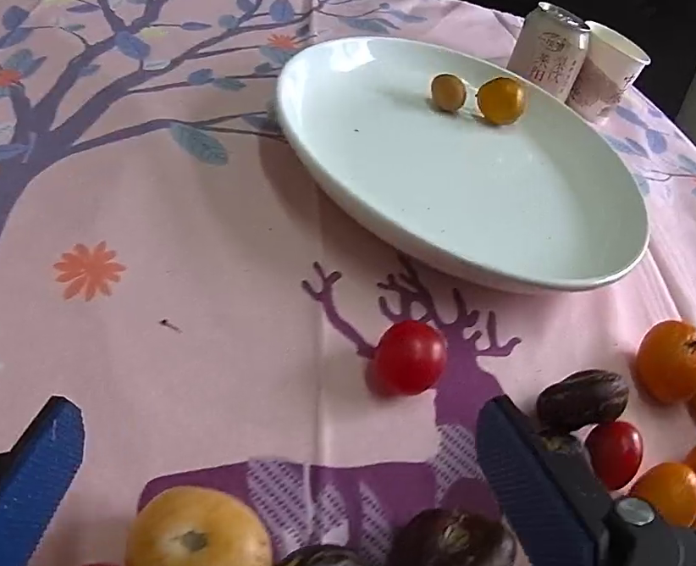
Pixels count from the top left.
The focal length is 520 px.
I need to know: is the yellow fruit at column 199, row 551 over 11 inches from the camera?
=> No.
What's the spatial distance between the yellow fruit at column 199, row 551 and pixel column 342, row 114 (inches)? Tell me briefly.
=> 10.9 inches or so.
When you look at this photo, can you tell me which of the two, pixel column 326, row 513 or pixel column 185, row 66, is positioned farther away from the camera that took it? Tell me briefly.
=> It would be pixel column 185, row 66.
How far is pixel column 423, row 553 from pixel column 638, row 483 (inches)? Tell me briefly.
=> My estimate is 4.4 inches.
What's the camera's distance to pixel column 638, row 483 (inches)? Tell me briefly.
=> About 7.7 inches.
